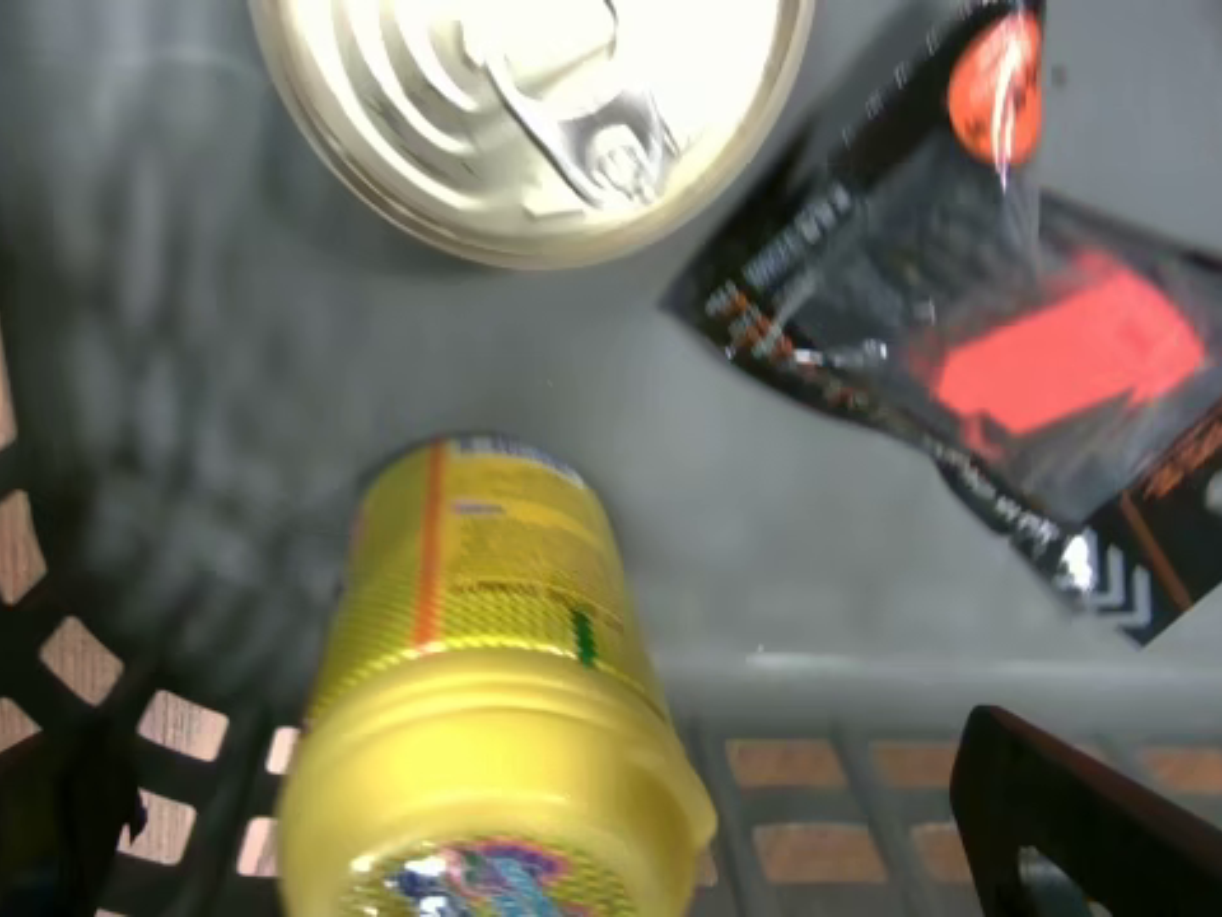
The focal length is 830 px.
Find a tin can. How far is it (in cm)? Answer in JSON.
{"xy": [533, 126], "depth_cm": 12.0}
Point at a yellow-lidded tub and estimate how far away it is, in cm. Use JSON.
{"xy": [495, 793], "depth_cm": 9.4}
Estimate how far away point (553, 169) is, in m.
0.122
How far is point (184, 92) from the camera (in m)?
0.141
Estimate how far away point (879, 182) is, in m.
0.139
